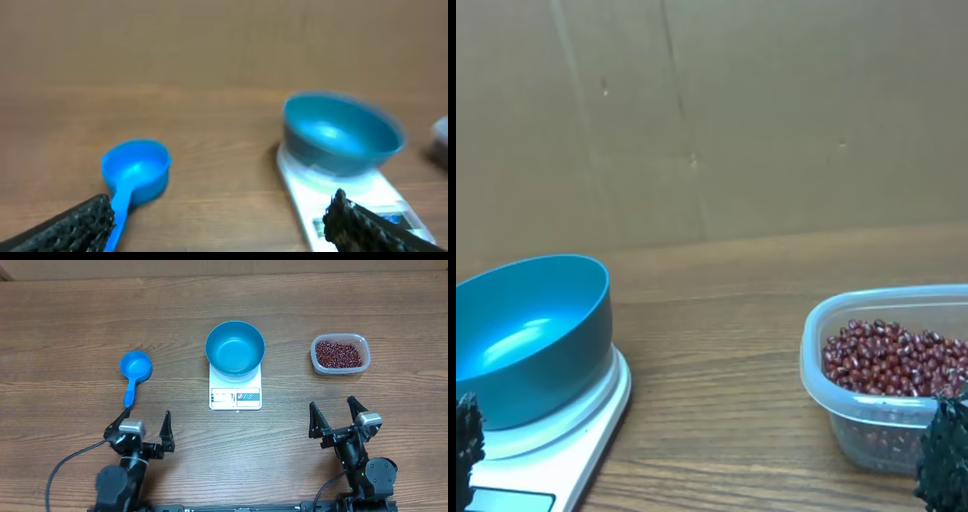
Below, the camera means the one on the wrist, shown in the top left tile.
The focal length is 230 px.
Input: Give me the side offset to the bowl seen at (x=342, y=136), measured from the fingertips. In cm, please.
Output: 21 cm right.
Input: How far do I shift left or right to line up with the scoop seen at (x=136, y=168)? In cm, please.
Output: 13 cm left, more or less.
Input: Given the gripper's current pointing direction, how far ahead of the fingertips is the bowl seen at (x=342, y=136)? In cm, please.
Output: The bowl seen at (x=342, y=136) is 28 cm ahead.
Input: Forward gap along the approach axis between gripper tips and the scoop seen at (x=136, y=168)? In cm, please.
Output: Estimated 21 cm.
